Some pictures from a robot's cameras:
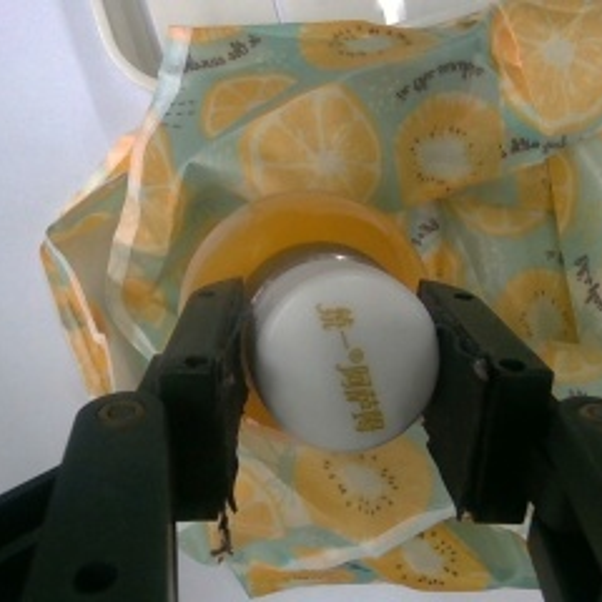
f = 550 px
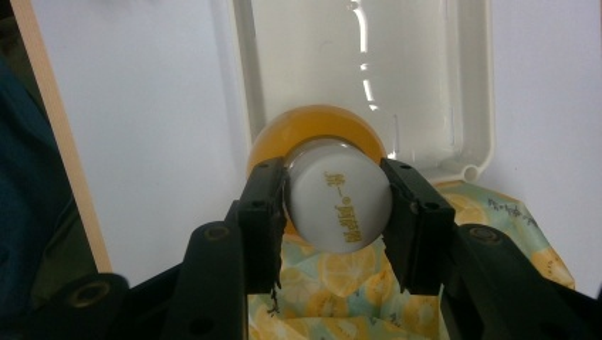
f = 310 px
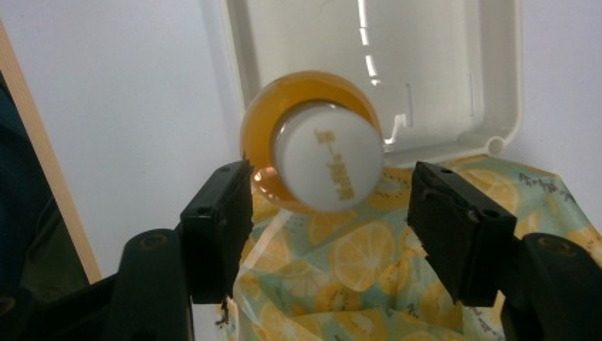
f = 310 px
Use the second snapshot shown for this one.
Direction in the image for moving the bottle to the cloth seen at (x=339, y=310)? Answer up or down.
down
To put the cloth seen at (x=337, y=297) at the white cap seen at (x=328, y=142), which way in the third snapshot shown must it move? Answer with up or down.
up
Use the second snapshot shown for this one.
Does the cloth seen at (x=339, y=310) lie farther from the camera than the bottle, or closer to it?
farther
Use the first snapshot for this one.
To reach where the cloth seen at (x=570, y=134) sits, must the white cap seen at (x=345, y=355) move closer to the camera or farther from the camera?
farther
